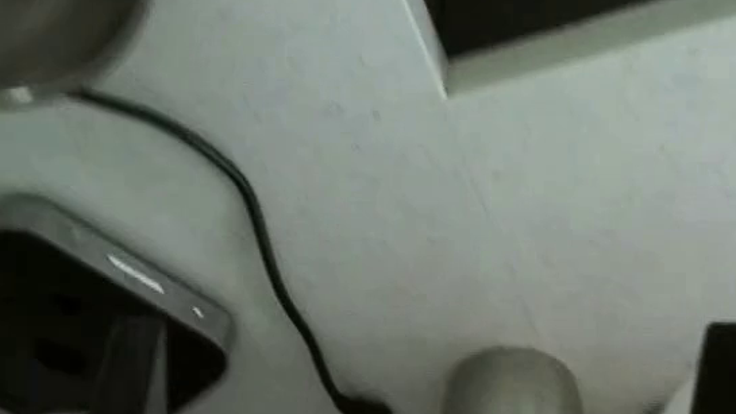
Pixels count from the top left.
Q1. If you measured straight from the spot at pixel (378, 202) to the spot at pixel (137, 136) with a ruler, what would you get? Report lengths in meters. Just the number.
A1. 0.105

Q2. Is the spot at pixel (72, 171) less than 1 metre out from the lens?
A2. yes

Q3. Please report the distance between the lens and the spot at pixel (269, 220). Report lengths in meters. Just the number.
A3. 0.430

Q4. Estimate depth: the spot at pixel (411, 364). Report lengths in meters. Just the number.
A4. 0.487

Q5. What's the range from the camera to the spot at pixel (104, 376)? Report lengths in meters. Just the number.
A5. 0.133

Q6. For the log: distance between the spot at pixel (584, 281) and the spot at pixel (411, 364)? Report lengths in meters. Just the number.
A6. 0.097

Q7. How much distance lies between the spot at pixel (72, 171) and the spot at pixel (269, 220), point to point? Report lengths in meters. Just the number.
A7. 0.090

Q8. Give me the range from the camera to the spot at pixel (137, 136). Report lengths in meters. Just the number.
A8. 0.407

